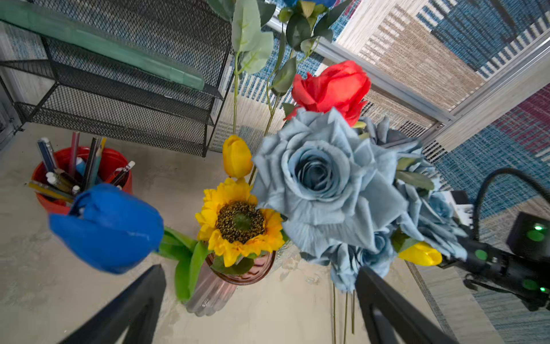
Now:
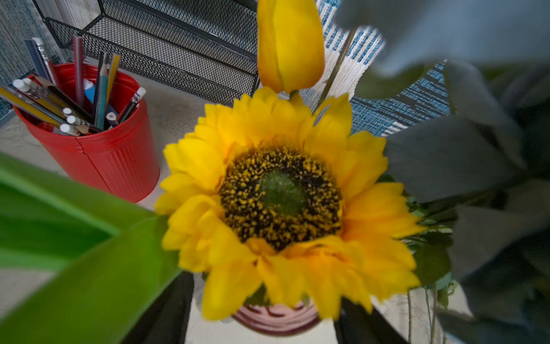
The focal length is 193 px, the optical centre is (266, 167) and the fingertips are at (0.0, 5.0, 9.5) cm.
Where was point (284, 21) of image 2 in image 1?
[235, 158]
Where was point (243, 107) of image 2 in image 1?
[221, 188]
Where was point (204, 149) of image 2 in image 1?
[210, 212]
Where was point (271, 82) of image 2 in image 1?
[230, 174]
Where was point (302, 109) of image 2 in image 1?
[245, 185]
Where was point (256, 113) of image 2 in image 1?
[227, 190]
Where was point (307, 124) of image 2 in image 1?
[248, 191]
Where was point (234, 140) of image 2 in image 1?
[218, 203]
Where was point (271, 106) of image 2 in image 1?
[233, 187]
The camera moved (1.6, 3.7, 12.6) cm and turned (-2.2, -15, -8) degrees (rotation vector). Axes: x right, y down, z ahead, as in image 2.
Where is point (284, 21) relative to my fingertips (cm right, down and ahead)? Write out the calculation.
Match in image 1: (235, 158)
Lens distortion: small
With the camera's turn undone = (235, 158) rotated by (2.2, 15, 8) degrees = (288, 150)
Parallax in y = 150 - 21 = 129 px
Pixels from centre = 150 - 167 = -17 px
Depth = (focal length * move down - pixels from centre * move ahead) / parallax = (193 * 3.7 - (-17) * 12.6) / 129 = (714.1 - (-214.2)) / 129 = 928.3 / 129 = 7.2 cm
Right of the camera: about 0.7 cm
Down from the camera: about -5.1 cm
Offset = (right, down, depth) - fingertips = (0.7, -5.1, 7.2) - (0.0, 5.0, 9.5) = (0.7, -10.1, -2.3) cm
Between the fingers? no
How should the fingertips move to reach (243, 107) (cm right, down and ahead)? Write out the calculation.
Match in image 1: (221, 188)
Lens distortion: small, but non-square pixels can throw off triangulation
Depth: about 9.0 cm
Right of the camera: about -1.1 cm
Down from the camera: about -2.6 cm
Offset = (right, down, depth) - fingertips = (-1.1, -2.6, 9.0) - (0.0, 5.0, 9.5) = (-1.1, -7.6, -0.5) cm
Between the fingers? no
